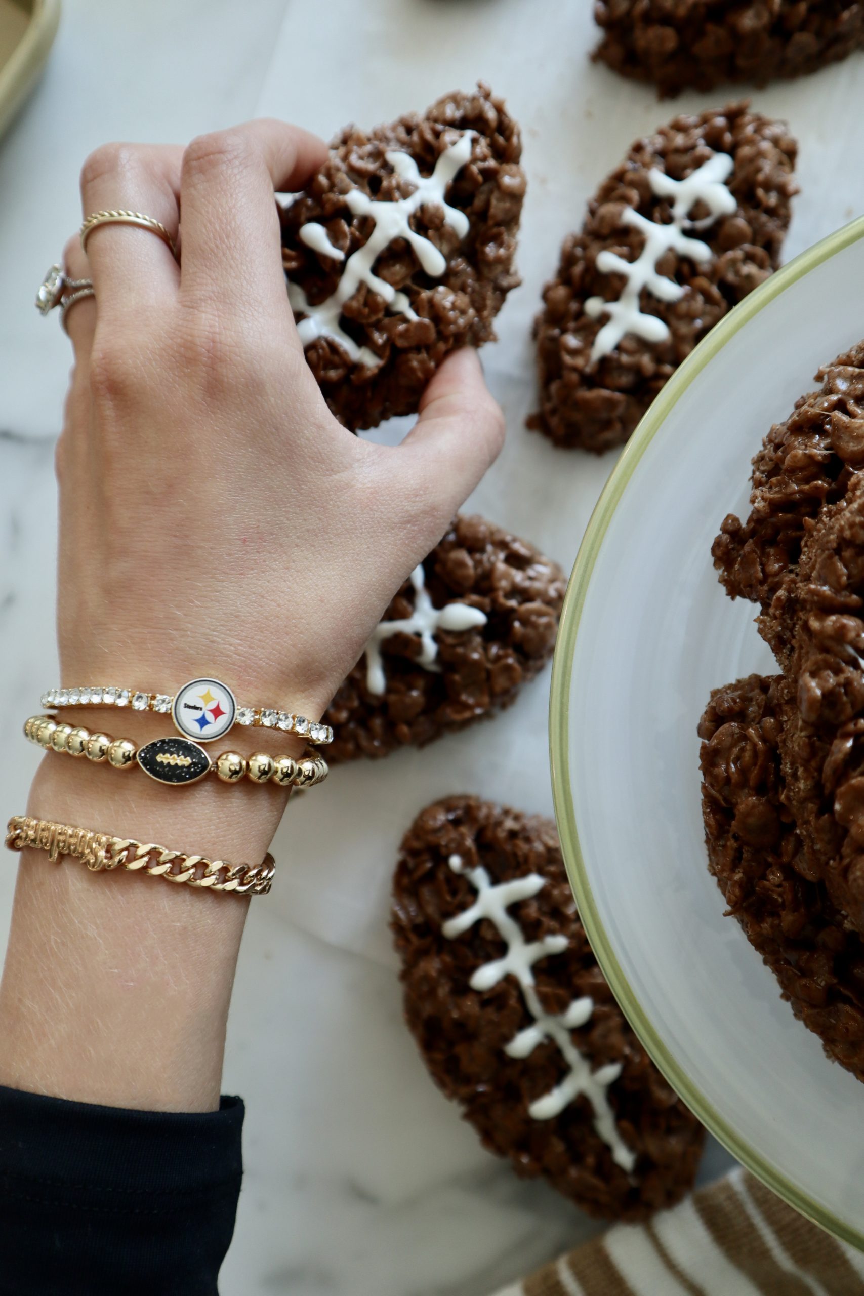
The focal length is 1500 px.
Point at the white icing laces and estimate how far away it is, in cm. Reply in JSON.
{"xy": [543, 1021], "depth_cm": 35.4}
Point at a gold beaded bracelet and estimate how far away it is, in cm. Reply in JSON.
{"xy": [175, 757], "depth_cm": 27.4}
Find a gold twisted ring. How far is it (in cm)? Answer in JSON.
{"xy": [126, 222], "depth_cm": 29.7}
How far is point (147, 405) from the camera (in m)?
0.286
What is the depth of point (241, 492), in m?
0.282
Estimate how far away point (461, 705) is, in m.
0.366
